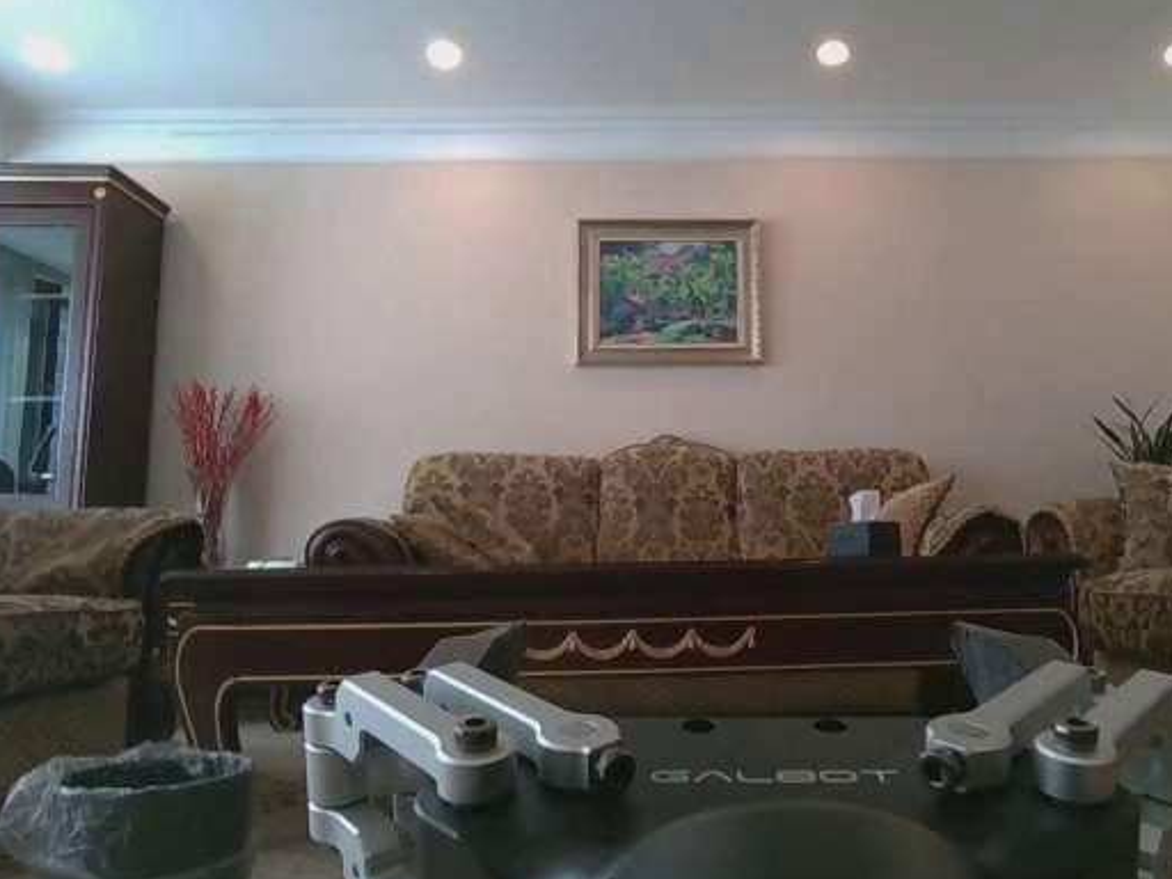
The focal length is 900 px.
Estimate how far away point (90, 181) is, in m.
3.422
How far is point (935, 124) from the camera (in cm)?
402.2
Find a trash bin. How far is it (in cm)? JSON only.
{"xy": [138, 838], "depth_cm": 99.5}
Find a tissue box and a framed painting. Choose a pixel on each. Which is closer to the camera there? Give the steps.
Tissue box: pixel (875, 536), depth ≈ 200.1 cm
Framed painting: pixel (667, 289), depth ≈ 389.1 cm
Depths: 200.1 < 389.1
Closer: tissue box
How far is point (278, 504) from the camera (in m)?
3.696
